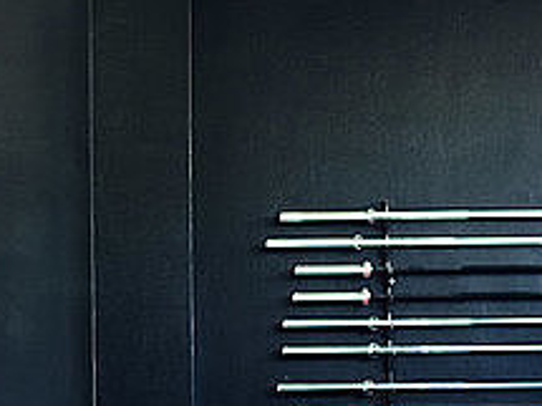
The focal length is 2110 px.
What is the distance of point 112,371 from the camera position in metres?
9.28

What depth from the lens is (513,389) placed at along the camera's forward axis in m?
9.55

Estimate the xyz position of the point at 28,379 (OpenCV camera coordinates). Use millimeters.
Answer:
(-1073, 784, 9302)

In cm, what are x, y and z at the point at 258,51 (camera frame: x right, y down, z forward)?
(-6, -69, 963)

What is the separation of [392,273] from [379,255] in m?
0.12

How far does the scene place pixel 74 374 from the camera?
30.7 ft

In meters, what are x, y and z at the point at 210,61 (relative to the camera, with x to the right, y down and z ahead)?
(-0.28, -0.64, 9.61)

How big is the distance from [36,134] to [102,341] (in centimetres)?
98

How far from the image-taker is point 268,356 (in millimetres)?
9463

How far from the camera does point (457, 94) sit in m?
9.70

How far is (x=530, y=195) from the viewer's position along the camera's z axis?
31.7 ft

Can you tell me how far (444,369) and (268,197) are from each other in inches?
43.6

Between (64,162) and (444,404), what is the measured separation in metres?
2.02

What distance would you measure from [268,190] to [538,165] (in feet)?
4.05

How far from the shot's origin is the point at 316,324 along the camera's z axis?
9.43m

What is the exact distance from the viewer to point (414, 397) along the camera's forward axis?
9.47 m

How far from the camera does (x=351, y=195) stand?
377 inches

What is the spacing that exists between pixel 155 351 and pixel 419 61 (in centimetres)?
180
